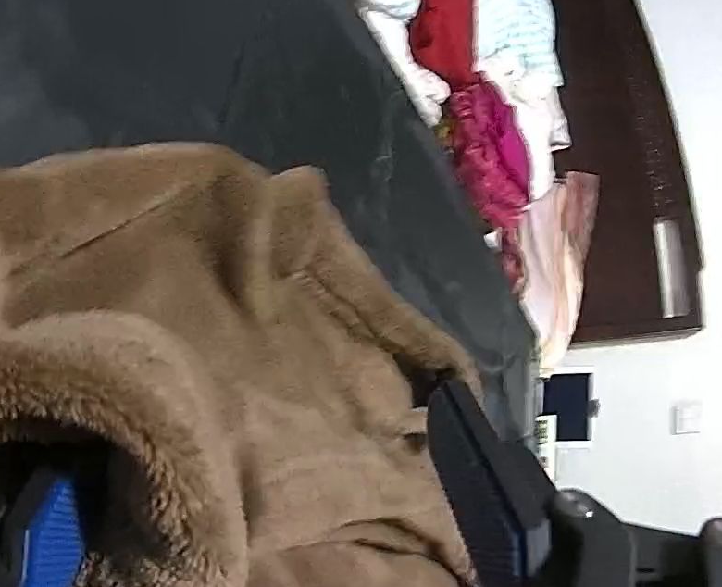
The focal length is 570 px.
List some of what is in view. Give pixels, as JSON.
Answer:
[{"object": "brown fleece garment", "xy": [139, 370]}]

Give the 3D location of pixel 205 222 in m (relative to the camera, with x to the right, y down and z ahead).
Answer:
(-0.053, -0.024, 0.188)

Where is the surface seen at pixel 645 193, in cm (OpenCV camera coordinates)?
(97.4, -31.2, 172.1)

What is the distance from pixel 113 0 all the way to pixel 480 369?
1.612ft

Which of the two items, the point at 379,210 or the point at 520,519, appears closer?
the point at 520,519

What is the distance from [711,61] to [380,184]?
6.731 ft

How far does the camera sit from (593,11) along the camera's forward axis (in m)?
1.92

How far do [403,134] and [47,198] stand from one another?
330mm

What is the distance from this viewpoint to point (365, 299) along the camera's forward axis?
283mm

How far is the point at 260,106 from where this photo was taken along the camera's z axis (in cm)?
25.3

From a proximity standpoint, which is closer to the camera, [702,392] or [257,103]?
[257,103]

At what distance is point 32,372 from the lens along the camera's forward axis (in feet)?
0.26

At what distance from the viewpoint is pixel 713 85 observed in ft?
5.58

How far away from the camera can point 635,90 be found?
5.880ft

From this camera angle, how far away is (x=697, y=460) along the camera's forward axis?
4.980 ft

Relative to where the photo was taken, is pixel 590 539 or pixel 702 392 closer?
pixel 590 539

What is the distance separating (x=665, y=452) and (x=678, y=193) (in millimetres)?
832

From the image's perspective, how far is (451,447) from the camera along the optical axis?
10.7cm
